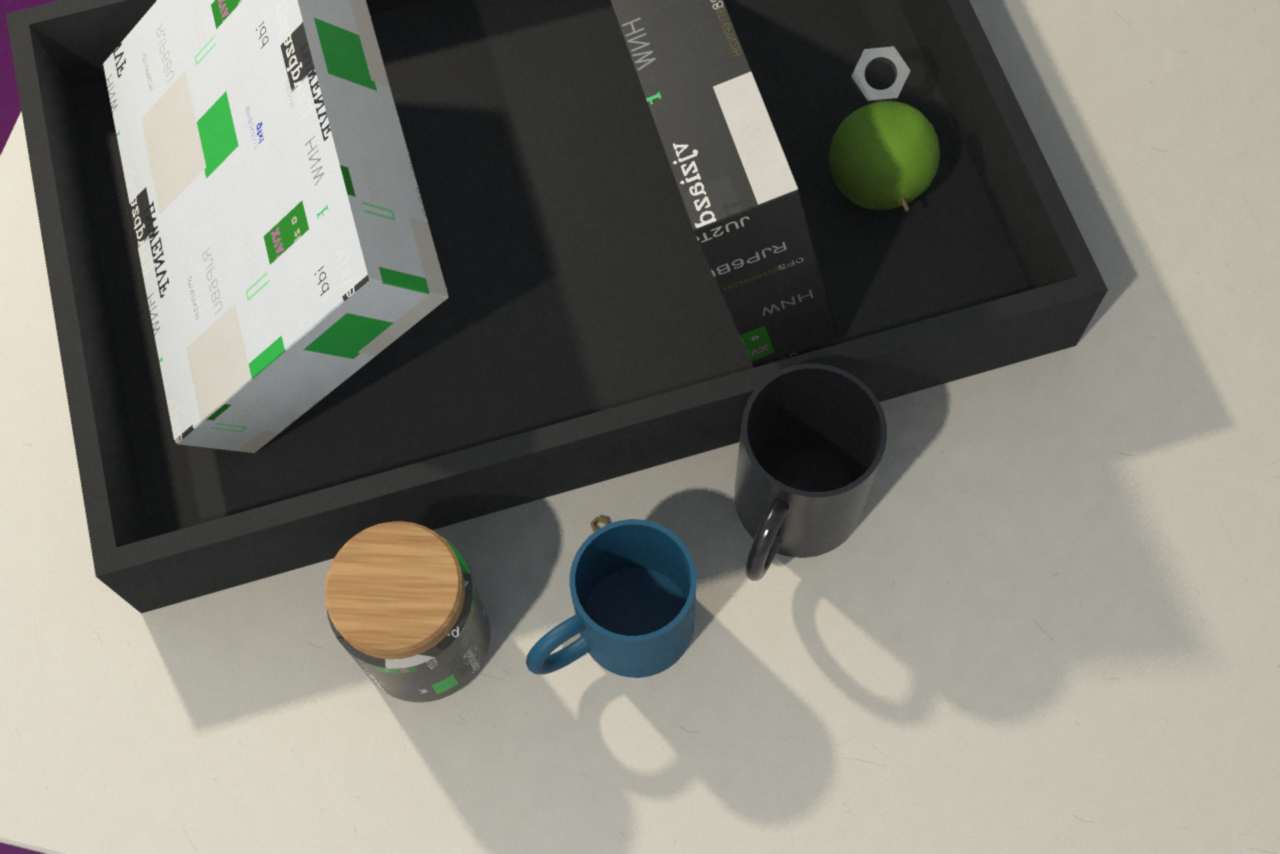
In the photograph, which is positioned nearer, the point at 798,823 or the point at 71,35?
the point at 798,823

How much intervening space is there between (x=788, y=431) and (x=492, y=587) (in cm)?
20.2

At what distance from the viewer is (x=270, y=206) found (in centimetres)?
83.7

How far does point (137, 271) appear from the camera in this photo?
96.8 cm

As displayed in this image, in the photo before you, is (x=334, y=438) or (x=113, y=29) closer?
(x=334, y=438)

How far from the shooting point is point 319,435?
92.0 cm

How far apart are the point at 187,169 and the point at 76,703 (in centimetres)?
32.5

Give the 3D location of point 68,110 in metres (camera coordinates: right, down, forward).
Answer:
(-0.388, -0.215, 1.001)

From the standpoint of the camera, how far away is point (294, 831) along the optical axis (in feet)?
2.72

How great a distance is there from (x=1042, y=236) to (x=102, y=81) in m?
0.65

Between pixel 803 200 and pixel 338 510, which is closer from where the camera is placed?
pixel 338 510

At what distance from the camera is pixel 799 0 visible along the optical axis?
1041 mm

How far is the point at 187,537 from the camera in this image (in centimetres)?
81.9

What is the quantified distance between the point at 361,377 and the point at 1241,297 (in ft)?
1.85

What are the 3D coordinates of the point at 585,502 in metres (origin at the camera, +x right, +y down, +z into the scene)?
(-0.033, 0.046, 0.902)

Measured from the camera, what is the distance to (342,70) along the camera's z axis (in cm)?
84.2

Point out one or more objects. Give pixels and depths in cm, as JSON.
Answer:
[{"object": "box", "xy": [267, 207], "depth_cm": 83.9}]

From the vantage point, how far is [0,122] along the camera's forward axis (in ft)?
5.99
